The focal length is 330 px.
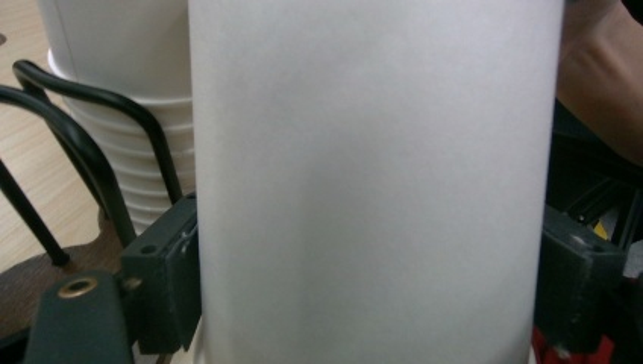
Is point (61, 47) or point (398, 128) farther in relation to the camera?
point (61, 47)

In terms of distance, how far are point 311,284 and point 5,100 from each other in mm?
133

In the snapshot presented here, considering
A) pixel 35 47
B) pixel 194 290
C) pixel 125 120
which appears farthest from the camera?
pixel 35 47

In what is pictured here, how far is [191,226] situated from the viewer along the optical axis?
7.5 centimetres

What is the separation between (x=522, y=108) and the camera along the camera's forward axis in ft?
0.171

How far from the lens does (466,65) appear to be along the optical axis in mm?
47

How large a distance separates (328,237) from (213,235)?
0.024 m

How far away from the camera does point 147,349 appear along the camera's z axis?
68 mm

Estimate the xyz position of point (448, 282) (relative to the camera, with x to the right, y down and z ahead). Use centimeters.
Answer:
(2.0, 1.6, 5.3)

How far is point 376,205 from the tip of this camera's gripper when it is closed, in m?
0.064

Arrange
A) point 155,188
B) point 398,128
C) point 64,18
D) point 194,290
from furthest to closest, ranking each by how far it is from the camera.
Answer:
point 155,188, point 64,18, point 194,290, point 398,128

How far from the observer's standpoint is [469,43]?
0.153 ft

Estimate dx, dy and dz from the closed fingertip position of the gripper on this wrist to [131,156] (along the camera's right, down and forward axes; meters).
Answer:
(-0.098, -0.019, 0.039)

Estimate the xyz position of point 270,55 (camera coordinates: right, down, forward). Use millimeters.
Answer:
(-8, -19, 49)

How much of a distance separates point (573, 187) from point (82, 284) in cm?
45.5

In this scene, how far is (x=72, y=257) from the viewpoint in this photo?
197 millimetres

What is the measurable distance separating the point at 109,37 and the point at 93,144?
1.58 inches

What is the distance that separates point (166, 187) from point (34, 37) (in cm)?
36.3

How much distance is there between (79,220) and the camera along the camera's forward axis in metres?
0.226

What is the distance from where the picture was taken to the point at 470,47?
1.84 inches

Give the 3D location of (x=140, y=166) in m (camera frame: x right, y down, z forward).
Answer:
(-0.087, -0.008, 0.157)

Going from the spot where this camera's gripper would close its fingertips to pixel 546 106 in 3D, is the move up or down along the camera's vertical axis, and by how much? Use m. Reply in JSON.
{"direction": "up", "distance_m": 0.020}

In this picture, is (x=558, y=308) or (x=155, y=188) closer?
(x=558, y=308)

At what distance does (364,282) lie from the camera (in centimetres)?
5.2

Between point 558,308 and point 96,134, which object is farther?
point 96,134

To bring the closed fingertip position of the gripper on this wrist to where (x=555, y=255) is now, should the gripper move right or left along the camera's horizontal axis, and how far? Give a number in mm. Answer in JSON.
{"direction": "right", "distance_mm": 37}

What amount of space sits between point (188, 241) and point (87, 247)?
0.581 feet
